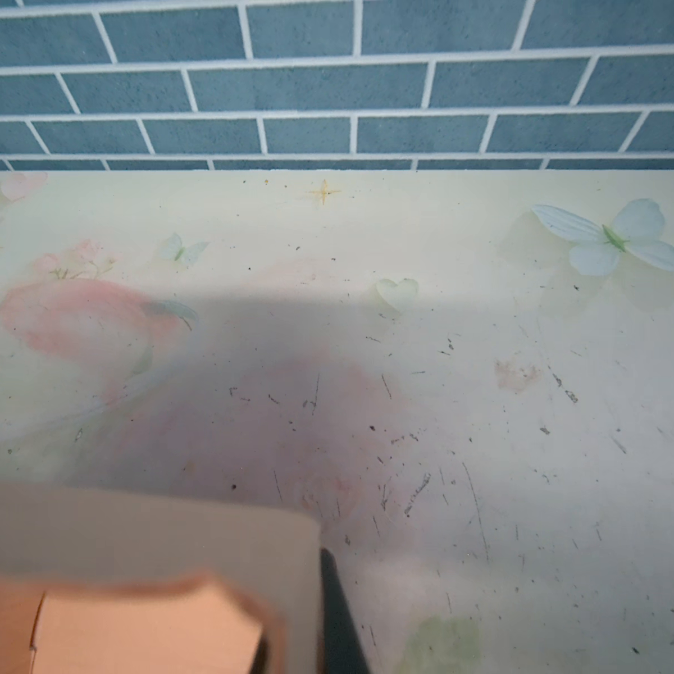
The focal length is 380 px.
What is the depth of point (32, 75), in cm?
36.5
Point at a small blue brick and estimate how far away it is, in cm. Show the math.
Pixel: (310, 29)
Edge pixels: (249, 32), (352, 27)
Size in the image = √((352 − 249)² + (32 − 27)²) = 103 px
True size ≈ 8.5 cm
Depth = focal length × true size ÷ size in the image = 380 × 8.5 ÷ 103 = 31.4 cm
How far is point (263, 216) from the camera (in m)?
0.366
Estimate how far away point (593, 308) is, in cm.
28.7
